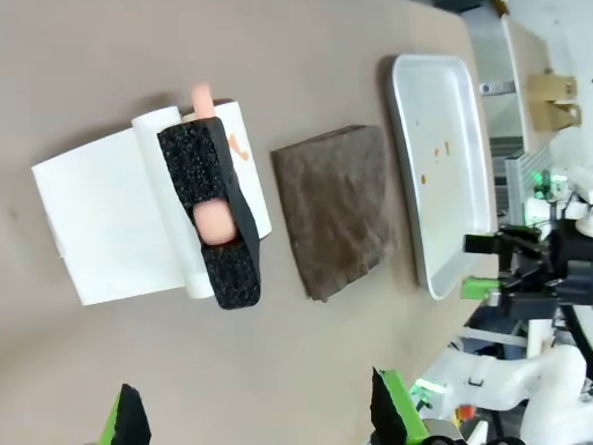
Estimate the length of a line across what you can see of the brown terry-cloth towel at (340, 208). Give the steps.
True size ≈ 16.2 cm
Edge pixels: (324, 134), (356, 279)
Size in pixels = √((356 - 324)² + (279 - 134)²) = 148 px
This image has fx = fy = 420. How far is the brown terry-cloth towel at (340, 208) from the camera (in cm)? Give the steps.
Depth = focal length · true size / size in pixels = 420 · 16.2 / 148 = 46.0 cm
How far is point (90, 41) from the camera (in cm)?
25.1
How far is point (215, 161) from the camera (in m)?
0.156
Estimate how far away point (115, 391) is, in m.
0.301
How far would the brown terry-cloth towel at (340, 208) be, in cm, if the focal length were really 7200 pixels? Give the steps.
Depth = focal length · true size / size in pixels = 7200 · 16.2 / 148 = 788.1 cm
